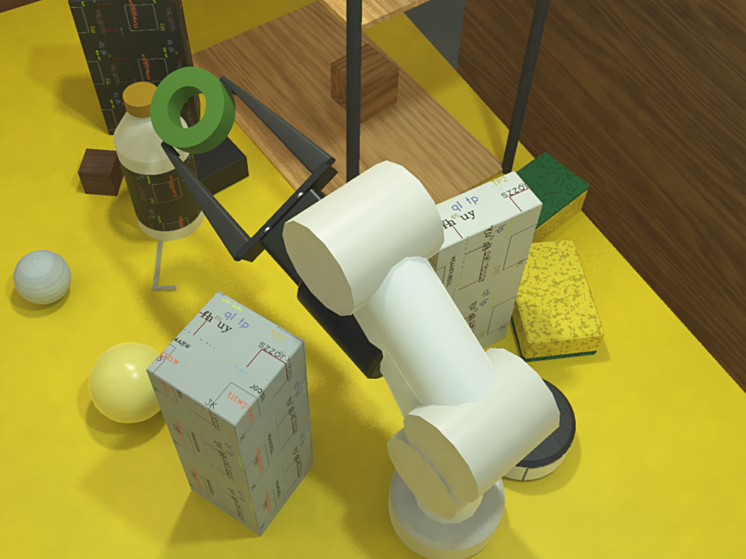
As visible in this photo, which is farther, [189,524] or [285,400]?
[189,524]

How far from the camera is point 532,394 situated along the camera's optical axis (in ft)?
1.832

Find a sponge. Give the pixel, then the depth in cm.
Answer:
(555, 305), 79.4 cm

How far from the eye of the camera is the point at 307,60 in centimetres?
101.3

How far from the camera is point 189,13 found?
3.489 ft

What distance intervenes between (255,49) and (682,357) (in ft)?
1.883

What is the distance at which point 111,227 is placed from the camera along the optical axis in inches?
34.53

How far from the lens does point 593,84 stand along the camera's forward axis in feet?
4.137

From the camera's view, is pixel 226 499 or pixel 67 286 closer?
pixel 226 499

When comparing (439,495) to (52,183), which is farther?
(52,183)

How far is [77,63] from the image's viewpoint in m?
1.010

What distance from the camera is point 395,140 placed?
94.6 cm

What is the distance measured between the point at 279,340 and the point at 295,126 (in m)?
0.430

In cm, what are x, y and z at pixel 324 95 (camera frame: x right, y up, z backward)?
(-5.3, 20.2, -98.2)

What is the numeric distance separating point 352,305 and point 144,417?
281mm

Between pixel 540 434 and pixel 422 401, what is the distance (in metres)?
0.078

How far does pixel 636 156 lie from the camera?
1241 millimetres

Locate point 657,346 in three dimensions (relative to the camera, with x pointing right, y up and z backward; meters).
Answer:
(0.259, -0.061, -0.814)

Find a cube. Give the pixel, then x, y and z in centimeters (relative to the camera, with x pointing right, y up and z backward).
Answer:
[372,82], at (0.0, 20.3, -92.3)
